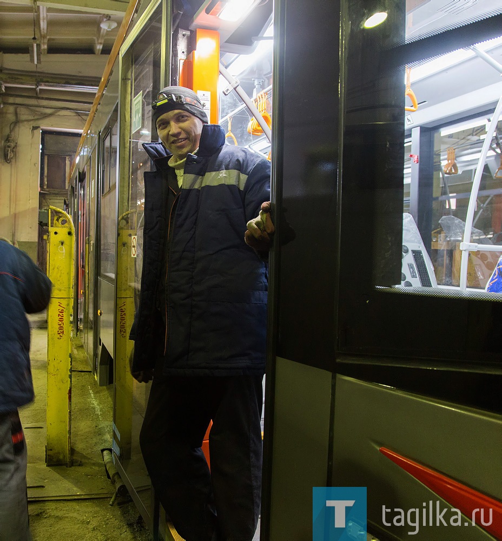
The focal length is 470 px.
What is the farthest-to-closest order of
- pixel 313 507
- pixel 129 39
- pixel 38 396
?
pixel 38 396
pixel 129 39
pixel 313 507

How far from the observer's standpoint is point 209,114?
2.13 m

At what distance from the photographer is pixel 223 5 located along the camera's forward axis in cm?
194

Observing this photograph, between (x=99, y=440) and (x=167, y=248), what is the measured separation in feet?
8.08

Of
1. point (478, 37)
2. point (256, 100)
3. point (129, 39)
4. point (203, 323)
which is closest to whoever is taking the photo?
point (478, 37)

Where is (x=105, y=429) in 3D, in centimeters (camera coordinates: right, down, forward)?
(-117, 128, 376)

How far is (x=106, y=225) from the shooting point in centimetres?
392

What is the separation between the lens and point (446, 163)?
1.22 metres

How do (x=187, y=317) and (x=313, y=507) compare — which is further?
(x=187, y=317)

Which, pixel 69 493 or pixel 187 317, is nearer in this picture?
pixel 187 317

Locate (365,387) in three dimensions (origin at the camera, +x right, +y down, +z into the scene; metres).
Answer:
(0.21, 0.21, 0.84)

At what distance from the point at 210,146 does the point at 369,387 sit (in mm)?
1069

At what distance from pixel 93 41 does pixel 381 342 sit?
30.5 feet

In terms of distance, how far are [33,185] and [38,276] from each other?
32.2 feet

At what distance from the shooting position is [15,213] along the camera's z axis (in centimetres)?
1015

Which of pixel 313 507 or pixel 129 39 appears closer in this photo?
pixel 313 507

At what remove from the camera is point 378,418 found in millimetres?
813

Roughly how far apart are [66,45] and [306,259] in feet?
30.6

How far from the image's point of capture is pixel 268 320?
1.08 meters

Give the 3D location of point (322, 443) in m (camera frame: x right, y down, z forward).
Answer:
(0.14, 0.35, 0.93)

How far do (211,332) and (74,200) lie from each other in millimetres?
6954

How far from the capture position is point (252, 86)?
4027mm

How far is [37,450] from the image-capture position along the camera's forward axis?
3.34 m
